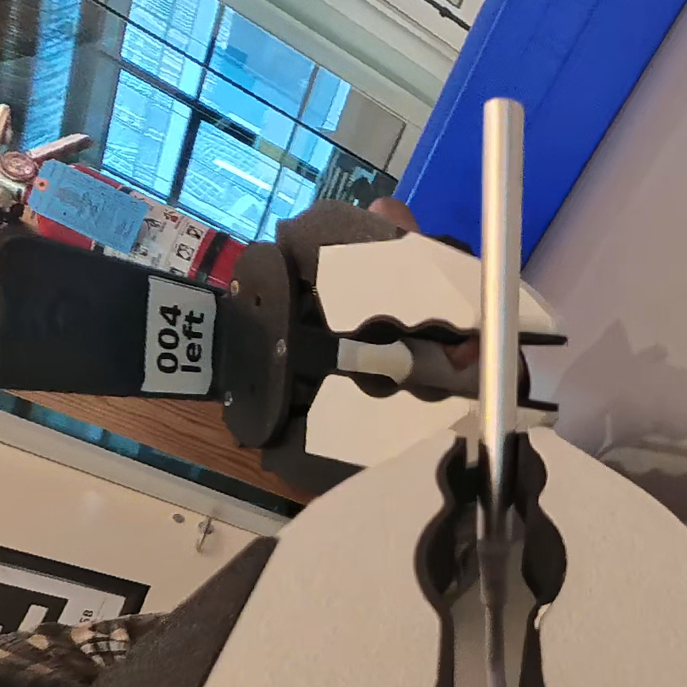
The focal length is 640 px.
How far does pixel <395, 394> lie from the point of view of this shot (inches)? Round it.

About 7 in.

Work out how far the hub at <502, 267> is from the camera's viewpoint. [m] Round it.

About 0.13 m.

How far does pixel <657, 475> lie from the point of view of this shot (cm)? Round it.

About 22 cm.

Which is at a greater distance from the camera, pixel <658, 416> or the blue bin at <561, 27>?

The blue bin at <561, 27>.

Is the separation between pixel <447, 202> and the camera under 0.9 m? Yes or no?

Yes.

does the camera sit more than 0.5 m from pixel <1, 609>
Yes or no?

Yes.

